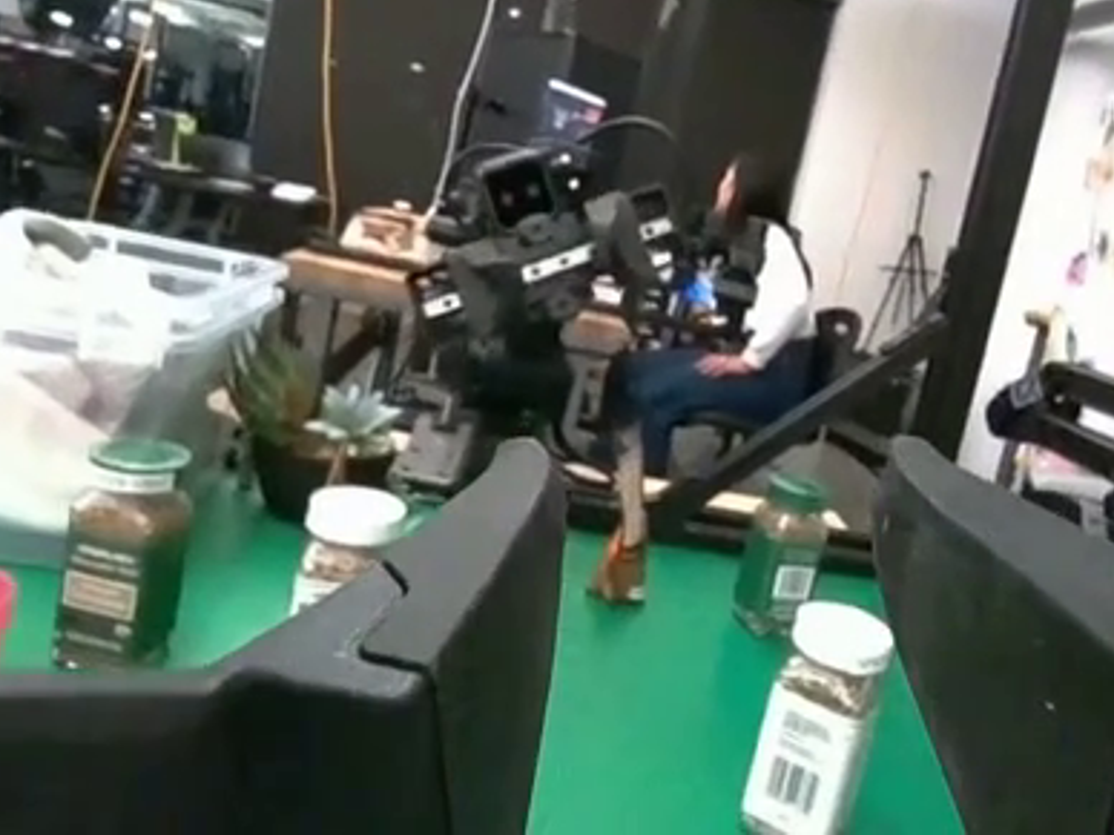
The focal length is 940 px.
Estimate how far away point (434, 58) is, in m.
3.676
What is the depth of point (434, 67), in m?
3.681
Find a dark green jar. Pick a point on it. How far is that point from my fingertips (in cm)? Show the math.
Where the fingertips would meet: at (714, 493), depth ≈ 11.0 cm
Dark green jar: at (788, 535), depth ≈ 66.2 cm
Forward = object depth - fingertip depth = 66.2 - 11.0 = 55.2 cm
Right of the fingertips ≈ 10.3 cm
Down from the fingertips ≈ 12.6 cm
Total distance = √(forward² + right² + down²) = √(55.2² + 10.3² + 12.6²) = 57.5 cm
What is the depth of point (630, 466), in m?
0.687
